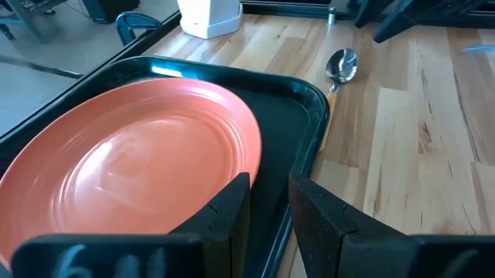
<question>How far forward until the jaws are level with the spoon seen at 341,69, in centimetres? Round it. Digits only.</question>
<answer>25</answer>
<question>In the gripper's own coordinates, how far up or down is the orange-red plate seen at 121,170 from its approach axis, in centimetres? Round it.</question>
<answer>7 down</answer>
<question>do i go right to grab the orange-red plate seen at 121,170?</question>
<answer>no</answer>
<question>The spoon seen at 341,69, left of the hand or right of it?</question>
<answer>right</answer>
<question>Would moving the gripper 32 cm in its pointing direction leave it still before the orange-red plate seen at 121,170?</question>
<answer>no</answer>
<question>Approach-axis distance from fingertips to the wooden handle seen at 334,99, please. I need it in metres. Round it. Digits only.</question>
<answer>0.23</answer>
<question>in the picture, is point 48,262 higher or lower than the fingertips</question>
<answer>lower</answer>
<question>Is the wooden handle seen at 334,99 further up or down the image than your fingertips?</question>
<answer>up</answer>
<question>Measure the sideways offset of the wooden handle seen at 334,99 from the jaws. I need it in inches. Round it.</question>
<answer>4 right</answer>
